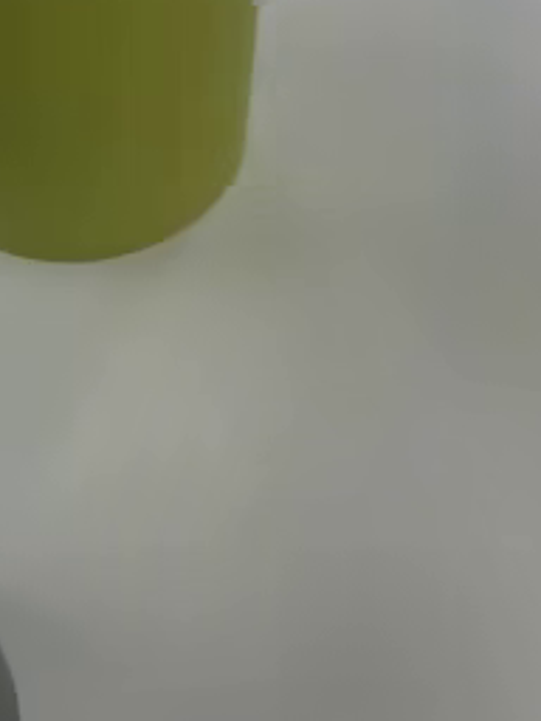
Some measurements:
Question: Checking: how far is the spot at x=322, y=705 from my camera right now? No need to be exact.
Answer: The estimated depth of the spot at x=322, y=705 from the camera is 41 centimeters.

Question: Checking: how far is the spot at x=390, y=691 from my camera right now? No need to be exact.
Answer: The estimated depth of the spot at x=390, y=691 from the camera is 41 centimeters.

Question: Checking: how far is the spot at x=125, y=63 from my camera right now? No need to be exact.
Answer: The estimated depth of the spot at x=125, y=63 from the camera is 43 centimeters.

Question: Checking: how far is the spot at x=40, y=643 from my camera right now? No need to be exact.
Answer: The estimated depth of the spot at x=40, y=643 from the camera is 43 centimeters.

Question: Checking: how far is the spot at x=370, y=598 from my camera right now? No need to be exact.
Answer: The estimated depth of the spot at x=370, y=598 from the camera is 43 centimeters.

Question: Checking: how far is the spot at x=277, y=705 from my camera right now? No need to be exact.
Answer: The estimated depth of the spot at x=277, y=705 from the camera is 41 centimeters.

